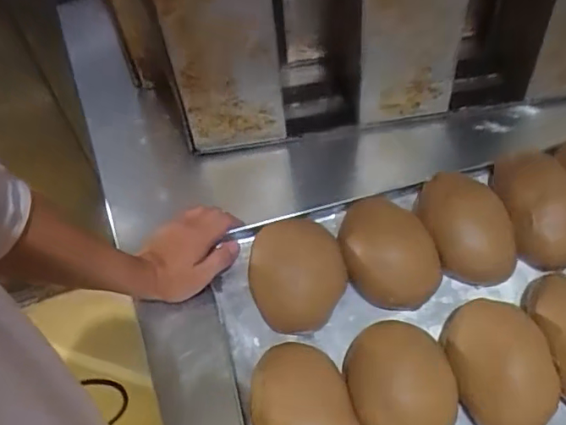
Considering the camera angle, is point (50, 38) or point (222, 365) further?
point (50, 38)

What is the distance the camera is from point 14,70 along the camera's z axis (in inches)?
45.63

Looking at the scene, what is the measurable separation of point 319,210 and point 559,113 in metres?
0.376

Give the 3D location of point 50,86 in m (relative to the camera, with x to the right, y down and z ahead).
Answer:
(-0.500, -0.270, 1.169)

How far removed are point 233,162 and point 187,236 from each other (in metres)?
0.189

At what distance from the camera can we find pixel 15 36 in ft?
3.618

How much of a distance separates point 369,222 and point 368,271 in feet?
0.189

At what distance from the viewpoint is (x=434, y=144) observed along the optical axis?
75.6cm

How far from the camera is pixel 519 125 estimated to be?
0.747m

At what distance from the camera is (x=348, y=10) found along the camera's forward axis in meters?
0.696

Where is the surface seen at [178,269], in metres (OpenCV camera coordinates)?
(-0.117, 0.064, 0.613)

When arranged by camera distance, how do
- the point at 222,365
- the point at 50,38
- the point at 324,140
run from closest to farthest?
the point at 222,365
the point at 324,140
the point at 50,38

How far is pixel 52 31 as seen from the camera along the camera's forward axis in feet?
3.511

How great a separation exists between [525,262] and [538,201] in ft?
0.232

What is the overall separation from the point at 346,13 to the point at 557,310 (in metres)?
0.436

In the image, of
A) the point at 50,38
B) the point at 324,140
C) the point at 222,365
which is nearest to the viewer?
the point at 222,365

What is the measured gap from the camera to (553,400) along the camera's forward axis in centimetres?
49.2

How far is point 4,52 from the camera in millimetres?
1133

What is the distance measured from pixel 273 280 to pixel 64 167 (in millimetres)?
860

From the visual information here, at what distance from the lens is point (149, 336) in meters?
0.606

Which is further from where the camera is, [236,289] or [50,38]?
[50,38]

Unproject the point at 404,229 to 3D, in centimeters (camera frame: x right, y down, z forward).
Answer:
(13.3, 1.8, 59.6)

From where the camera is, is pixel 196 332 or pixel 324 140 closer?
pixel 196 332
